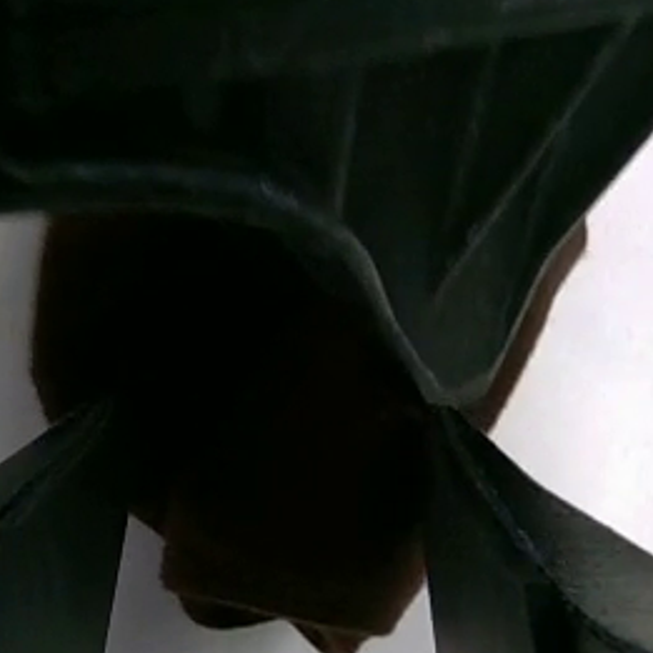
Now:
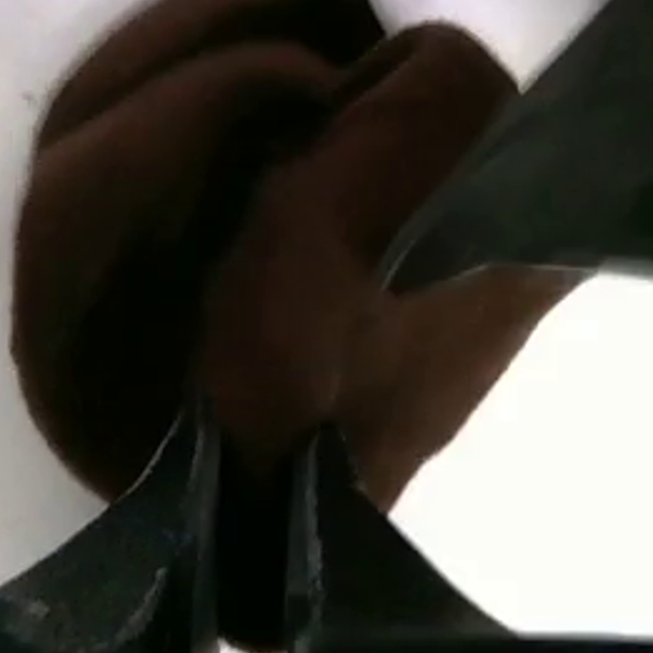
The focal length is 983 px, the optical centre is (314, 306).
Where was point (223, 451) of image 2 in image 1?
on the gripper
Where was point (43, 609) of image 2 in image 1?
on the gripper
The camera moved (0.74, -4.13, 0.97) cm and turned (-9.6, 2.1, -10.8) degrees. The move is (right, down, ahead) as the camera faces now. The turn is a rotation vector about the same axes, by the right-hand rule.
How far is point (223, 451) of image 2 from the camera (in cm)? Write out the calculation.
Match in image 1: it moves with the camera, so can't triangulate
Depth by eye ≈ 12.2 cm
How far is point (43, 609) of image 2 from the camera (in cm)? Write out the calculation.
Match in image 1: it moves with the camera, so can't triangulate
Depth by eye ≈ 7.1 cm
